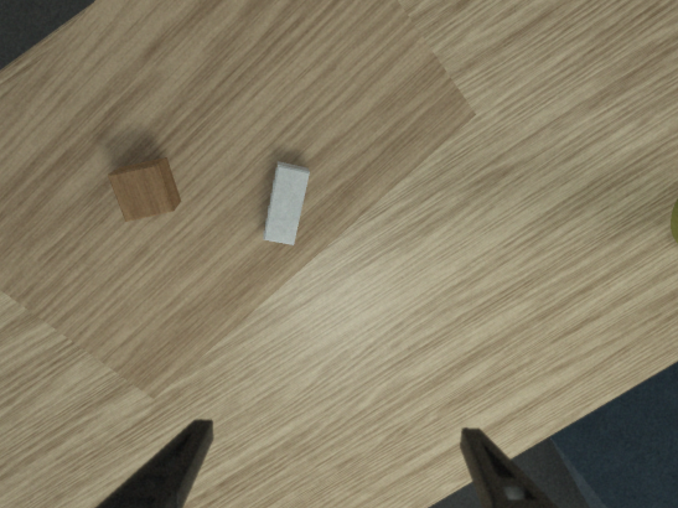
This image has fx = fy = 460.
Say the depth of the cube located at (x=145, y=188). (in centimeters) It's roughly 36 cm from the lens.
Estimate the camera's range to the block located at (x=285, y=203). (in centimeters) About 39 cm.
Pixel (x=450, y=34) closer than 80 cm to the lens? yes
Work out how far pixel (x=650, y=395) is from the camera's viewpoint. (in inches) Somewhere near 60 in.
